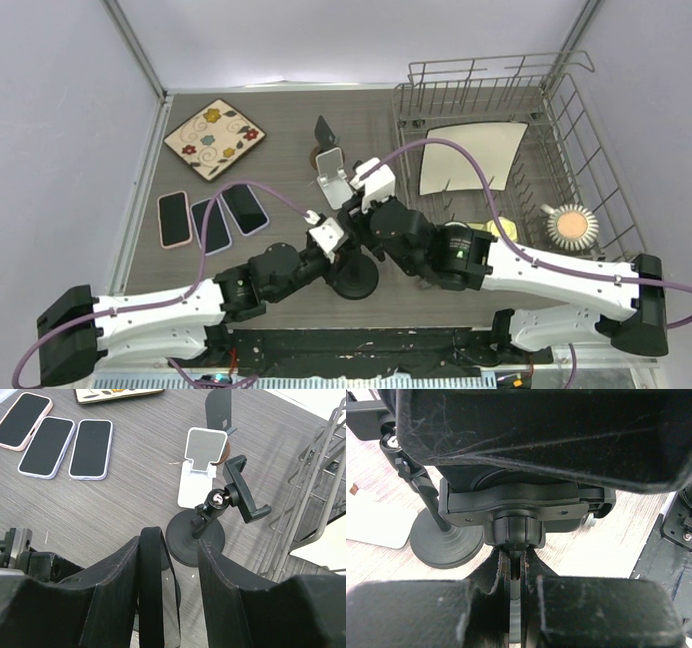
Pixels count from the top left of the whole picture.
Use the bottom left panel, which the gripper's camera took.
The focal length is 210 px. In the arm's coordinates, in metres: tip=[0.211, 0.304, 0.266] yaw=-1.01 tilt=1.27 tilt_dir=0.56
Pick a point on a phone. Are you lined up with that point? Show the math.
Phone: pixel (151, 578)
Spot straight below the gripper: (170, 581)
Error right in the image ≈ -0.009 m
Error up in the image ≈ -0.026 m
Image right, in the arm's axes = (cos(yaw), sin(yaw)) = (cos(-1.01), sin(-1.01)) = (0.532, -0.847)
Image up, in the arm's axes = (-sin(yaw), cos(yaw)) = (0.847, 0.532)
Move = error right * image right + error up * image up = -0.009 * (0.532, -0.847) + (-0.026) * (0.847, 0.532) = (-0.027, -0.006) m
Target = tip + move = (0.211, 0.304) + (-0.027, -0.006) = (0.184, 0.298) m
Length of the move = sqrt((-0.027)^2 + (-0.006)^2) = 0.028 m
Lined up (within 0.02 m)? 0.028 >= 0.02, so no
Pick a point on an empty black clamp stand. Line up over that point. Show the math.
Empty black clamp stand: pixel (232, 496)
Spot straight below the gripper: (170, 581)
Error right in the image ≈ 0.069 m
Error up in the image ≈ 0.072 m
Image right, in the arm's axes = (cos(yaw), sin(yaw)) = (cos(-1.01), sin(-1.01)) = (0.532, -0.847)
Image up, in the arm's axes = (-sin(yaw), cos(yaw)) = (0.847, 0.532)
Move = error right * image right + error up * image up = 0.069 * (0.532, -0.847) + 0.072 * (0.847, 0.532) = (0.098, -0.020) m
Target = tip + move = (0.211, 0.304) + (0.098, -0.020) = (0.309, 0.284) m
Length of the move = sqrt(0.098^2 + (-0.020)^2) = 0.100 m
Lined up before the move (within 0.02 m)? 0.100 >= 0.02, so no
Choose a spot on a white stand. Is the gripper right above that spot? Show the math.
White stand: pixel (202, 469)
Spot straight below the gripper: (170, 581)
Error right in the image ≈ 0.061 m
Error up in the image ≈ 0.202 m
Image right, in the arm's axes = (cos(yaw), sin(yaw)) = (cos(-1.01), sin(-1.01)) = (0.532, -0.847)
Image up, in the arm's axes = (-sin(yaw), cos(yaw)) = (0.847, 0.532)
Move = error right * image right + error up * image up = 0.061 * (0.532, -0.847) + 0.202 * (0.847, 0.532) = (0.204, 0.056) m
Target = tip + move = (0.211, 0.304) + (0.204, 0.056) = (0.415, 0.360) m
Length of the move = sqrt(0.204^2 + 0.056^2) = 0.212 m
Lined up (within 0.02 m)? 0.212 >= 0.02, so no
